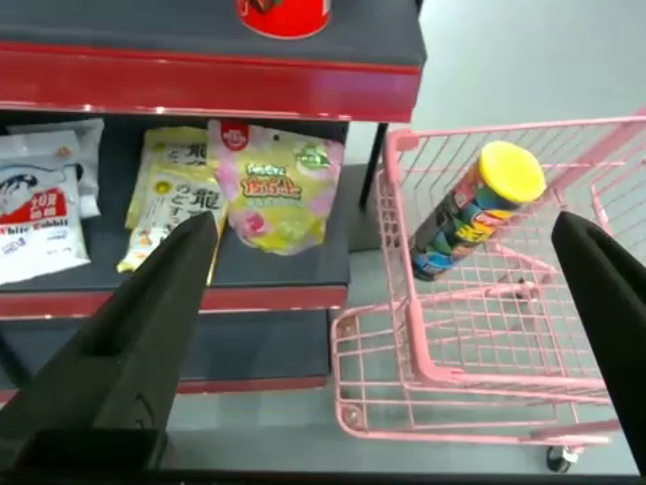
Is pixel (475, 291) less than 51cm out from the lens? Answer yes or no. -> No.
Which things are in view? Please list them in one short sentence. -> The photo shows dark shelves with red edges, several packaged bags, part of a red container, a pink wire shopping cart, a dark cylindrical container with a yellow lid, the floor, and black gripper fingers.
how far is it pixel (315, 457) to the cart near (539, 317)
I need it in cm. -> 67.9
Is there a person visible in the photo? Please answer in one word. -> No
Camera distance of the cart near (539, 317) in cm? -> 115.5
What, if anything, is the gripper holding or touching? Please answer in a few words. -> Nothing; it is empty.
